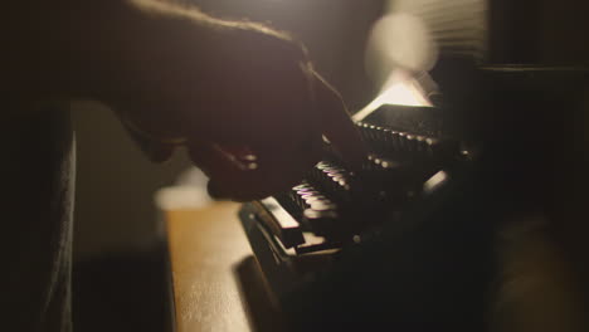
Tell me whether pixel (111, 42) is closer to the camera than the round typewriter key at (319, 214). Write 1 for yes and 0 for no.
1
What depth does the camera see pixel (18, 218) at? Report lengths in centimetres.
From the lens, pixel (18, 218) is about 30.7 cm away.
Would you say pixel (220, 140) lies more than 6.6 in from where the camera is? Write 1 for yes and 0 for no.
1
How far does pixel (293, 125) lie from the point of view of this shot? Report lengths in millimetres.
The distance from the camera to pixel (293, 125) is 267 mm.
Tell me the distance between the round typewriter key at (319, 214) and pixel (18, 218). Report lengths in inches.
The round typewriter key at (319, 214) and pixel (18, 218) sit about 5.5 in from each other.
